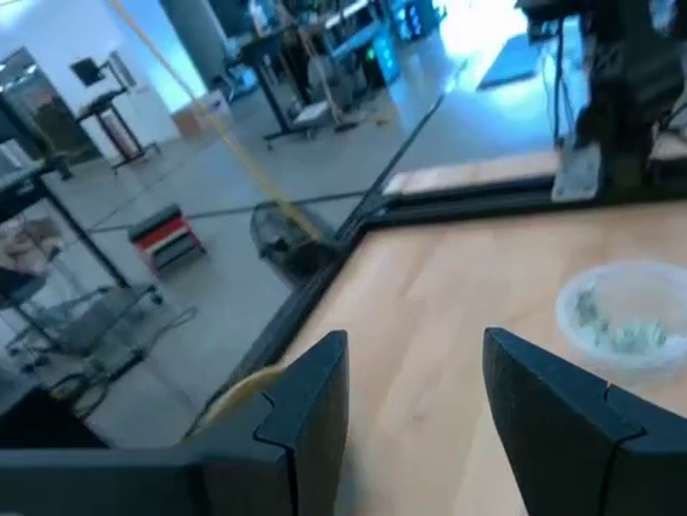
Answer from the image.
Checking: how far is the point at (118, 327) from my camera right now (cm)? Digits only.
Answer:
301.5
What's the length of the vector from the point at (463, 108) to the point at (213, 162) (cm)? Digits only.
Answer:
301.3
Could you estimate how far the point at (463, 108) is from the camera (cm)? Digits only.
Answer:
371.7
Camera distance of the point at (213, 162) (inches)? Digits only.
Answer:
214.8
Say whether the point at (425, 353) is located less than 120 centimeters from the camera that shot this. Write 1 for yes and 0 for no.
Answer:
1
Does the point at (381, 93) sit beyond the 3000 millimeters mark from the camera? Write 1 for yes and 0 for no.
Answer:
1
